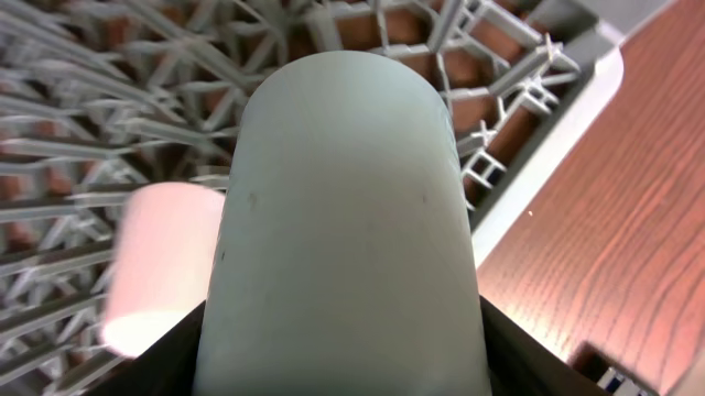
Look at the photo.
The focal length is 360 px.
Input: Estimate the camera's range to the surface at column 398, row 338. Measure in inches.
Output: 2.5in
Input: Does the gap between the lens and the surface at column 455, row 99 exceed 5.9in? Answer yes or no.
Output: yes
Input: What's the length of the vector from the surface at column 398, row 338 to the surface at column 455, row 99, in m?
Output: 0.225m
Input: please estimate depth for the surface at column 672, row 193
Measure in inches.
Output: 10.4in
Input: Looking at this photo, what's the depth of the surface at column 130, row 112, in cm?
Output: 27.4cm
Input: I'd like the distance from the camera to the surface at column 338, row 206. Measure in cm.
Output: 7.4cm
